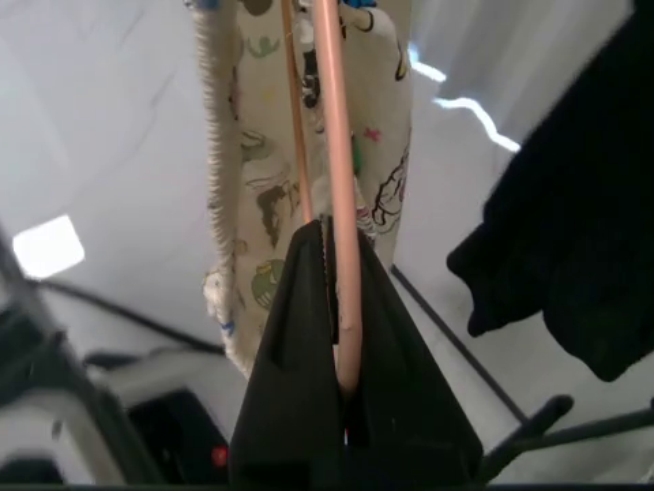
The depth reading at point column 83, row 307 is 105cm.
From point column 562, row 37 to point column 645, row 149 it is 88cm.
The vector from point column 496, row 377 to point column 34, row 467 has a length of 104cm.
